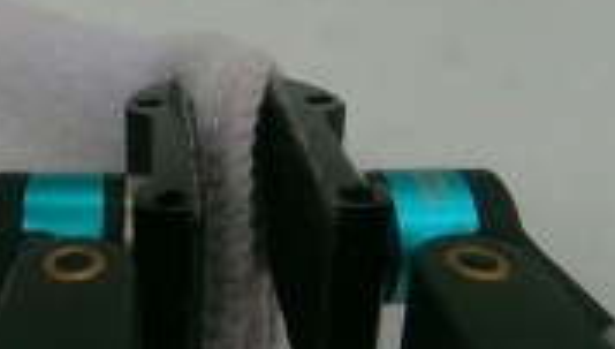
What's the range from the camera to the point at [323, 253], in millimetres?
78 millimetres

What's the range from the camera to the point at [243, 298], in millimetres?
95 millimetres

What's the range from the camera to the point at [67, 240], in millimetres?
70 millimetres

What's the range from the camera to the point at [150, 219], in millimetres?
73 millimetres

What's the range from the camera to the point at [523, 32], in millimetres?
157 millimetres

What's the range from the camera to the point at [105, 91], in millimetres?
127 millimetres

